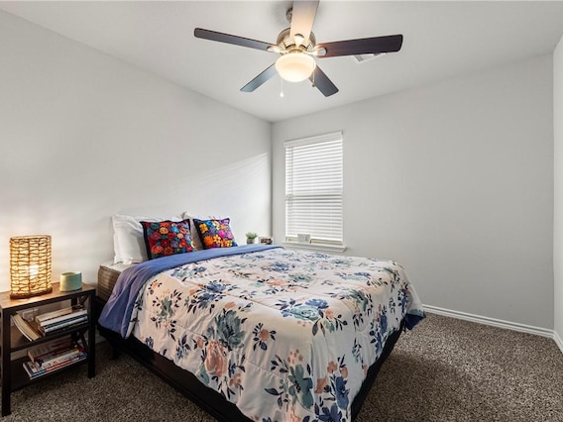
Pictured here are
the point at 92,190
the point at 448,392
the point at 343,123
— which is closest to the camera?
the point at 448,392

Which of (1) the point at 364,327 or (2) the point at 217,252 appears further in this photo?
(2) the point at 217,252

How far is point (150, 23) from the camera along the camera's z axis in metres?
2.09

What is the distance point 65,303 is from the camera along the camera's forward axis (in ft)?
7.28

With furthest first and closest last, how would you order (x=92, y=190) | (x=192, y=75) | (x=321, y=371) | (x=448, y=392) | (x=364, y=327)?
1. (x=192, y=75)
2. (x=92, y=190)
3. (x=448, y=392)
4. (x=364, y=327)
5. (x=321, y=371)

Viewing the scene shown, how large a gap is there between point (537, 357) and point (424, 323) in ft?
2.81

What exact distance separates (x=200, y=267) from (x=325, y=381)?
1.26 m

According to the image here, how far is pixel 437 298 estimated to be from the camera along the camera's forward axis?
10.3 ft

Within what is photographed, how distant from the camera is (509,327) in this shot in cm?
273

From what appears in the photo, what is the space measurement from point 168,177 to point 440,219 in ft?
10.1

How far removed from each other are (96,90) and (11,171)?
0.98 metres

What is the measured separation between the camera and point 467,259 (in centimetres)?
295

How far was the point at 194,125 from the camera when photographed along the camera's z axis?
130 inches

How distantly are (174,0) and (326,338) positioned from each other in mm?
2287

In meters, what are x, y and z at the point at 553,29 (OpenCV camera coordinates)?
(2.15, -1.44, 2.21)

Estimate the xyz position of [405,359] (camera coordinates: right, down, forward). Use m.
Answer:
(0.98, 1.18, 2.19)

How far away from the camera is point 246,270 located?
2.01 metres

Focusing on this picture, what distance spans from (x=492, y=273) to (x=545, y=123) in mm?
1506

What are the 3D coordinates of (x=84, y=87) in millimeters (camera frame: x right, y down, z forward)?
(-1720, -1077, 2356)

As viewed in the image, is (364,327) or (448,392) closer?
(364,327)

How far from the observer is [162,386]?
181cm

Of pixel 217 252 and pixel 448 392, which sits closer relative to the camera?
pixel 448 392

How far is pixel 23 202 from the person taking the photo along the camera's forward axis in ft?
6.60
